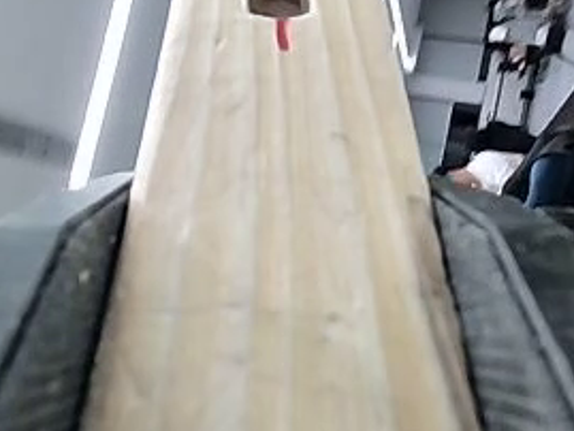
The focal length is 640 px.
**How far away does the wooden leg at (x=284, y=182) sit from the point where this was shot?**
~8.7 cm.

**Tell me by how much pixel (x=190, y=154) is farther from the camera than pixel (x=342, y=414).**
~2.0 cm.

**How far does pixel (x=323, y=225) lie from the point of view of this shot?**
~8.3 cm.

**Report the depth value at pixel (x=355, y=201).**
~8.5 cm.

**Pixel (x=357, y=197) — depth?**
~8.5 cm.

